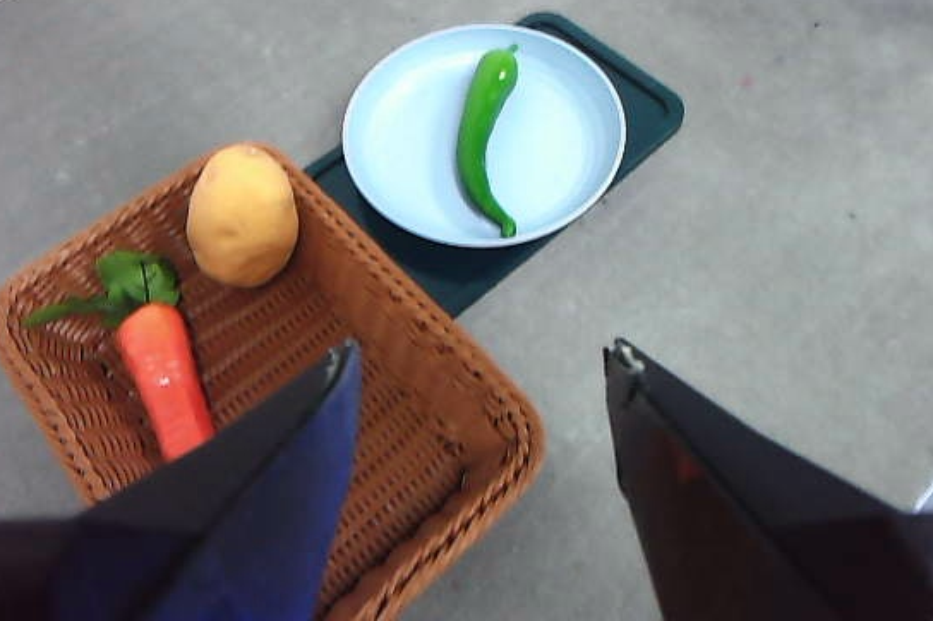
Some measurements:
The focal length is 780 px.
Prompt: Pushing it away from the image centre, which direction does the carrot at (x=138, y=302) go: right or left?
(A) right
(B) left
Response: (B) left

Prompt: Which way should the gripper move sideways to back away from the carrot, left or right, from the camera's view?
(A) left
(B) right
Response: (B) right

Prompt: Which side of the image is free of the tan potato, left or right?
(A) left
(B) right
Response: (B) right

